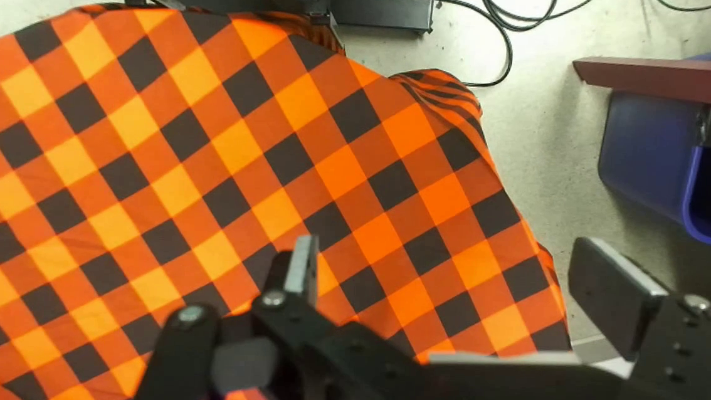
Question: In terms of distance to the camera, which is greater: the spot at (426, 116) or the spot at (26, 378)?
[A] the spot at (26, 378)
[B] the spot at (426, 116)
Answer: [A] the spot at (26, 378)

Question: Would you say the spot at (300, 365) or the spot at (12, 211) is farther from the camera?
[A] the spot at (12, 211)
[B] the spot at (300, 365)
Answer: [A] the spot at (12, 211)

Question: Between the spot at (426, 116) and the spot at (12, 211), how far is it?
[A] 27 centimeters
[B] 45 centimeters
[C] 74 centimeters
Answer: [B] 45 centimeters

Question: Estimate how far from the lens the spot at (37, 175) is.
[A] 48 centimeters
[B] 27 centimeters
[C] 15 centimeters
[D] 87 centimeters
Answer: [A] 48 centimeters

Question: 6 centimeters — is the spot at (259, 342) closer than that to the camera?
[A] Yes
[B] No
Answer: [B] No

